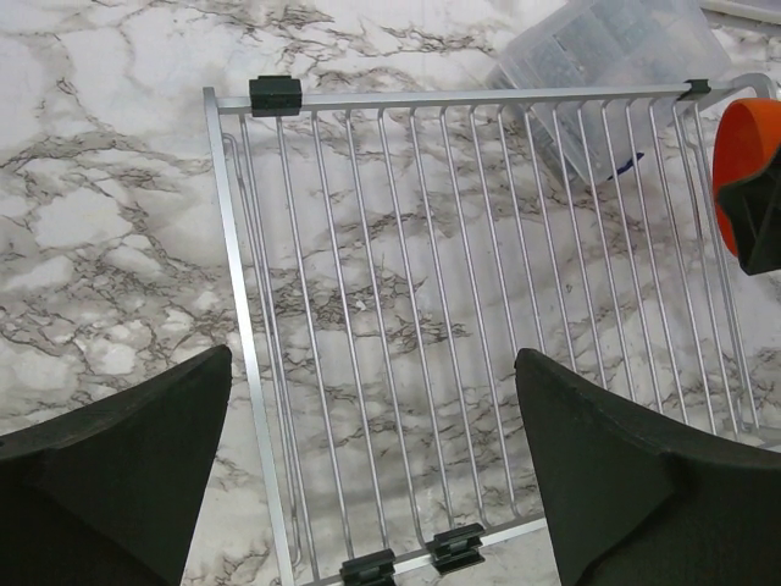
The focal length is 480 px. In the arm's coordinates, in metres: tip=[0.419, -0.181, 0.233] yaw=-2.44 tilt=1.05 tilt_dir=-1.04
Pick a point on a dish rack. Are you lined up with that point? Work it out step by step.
Dish rack: at (392, 292)
Where the gripper would land if lowered straight down: (303, 366)
Error right in the picture ≈ 0.068 m
Error up in the picture ≈ 0.057 m
Picture right, in the arm's axes = (cos(yaw), sin(yaw)) = (cos(-2.44), sin(-2.44)) = (-0.764, -0.645)
Picture up, in the arm's axes = (-sin(yaw), cos(yaw)) = (0.645, -0.764)
Move = error right × picture right + error up × picture up = 0.068 × (-0.764, -0.645) + 0.057 × (0.645, -0.764) = (-0.015, -0.087) m
Goal = tip + move = (0.419, -0.181) + (-0.015, -0.087) = (0.404, -0.268) m
Distance to move = √((-0.015)² + (-0.087)²) = 0.088 m
Lined up (within 0.02 m)? 0.088 ≥ 0.02, so no
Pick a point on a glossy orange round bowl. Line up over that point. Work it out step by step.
Glossy orange round bowl: at (749, 128)
Where the gripper would land if lowered straight down: (303, 366)
Error right in the picture ≈ 0.279 m
Error up in the picture ≈ 0.157 m
Picture right, in the arm's axes = (cos(yaw), sin(yaw)) = (cos(-2.44), sin(-2.44)) = (-0.764, -0.645)
Picture up, in the arm's axes = (-sin(yaw), cos(yaw)) = (0.645, -0.764)
Move = error right × picture right + error up × picture up = 0.279 × (-0.764, -0.645) + 0.157 × (0.645, -0.764) = (-0.112, -0.300) m
Goal = tip + move = (0.419, -0.181) + (-0.112, -0.300) = (0.307, -0.481) m
Distance to move = √((-0.112)² + (-0.300)²) = 0.320 m
Lined up before the move (within 0.02 m)? 0.320 ≥ 0.02, so no
